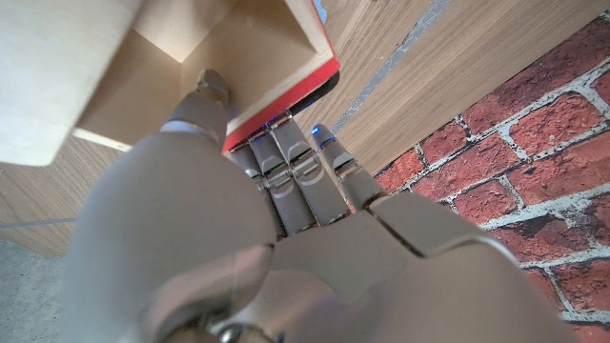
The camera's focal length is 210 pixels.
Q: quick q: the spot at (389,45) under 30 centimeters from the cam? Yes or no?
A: Yes.
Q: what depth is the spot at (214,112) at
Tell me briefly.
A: The depth is 9 centimeters.
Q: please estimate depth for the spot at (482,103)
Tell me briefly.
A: The depth is 40 centimeters.
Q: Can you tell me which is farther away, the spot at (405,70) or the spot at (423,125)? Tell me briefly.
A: The spot at (423,125).
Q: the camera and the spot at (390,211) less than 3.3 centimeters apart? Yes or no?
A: No.
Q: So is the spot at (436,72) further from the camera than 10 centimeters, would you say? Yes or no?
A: Yes.
